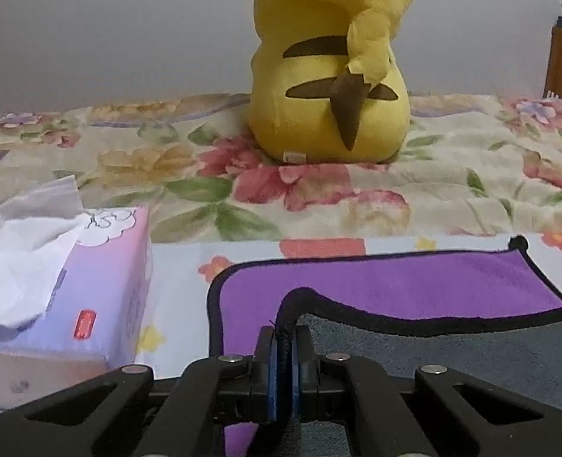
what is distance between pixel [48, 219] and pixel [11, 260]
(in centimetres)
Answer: approx 5.1 cm
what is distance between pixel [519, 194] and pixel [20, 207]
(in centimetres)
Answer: approx 58.8 cm
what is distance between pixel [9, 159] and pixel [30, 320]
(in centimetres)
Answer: approx 47.7 cm
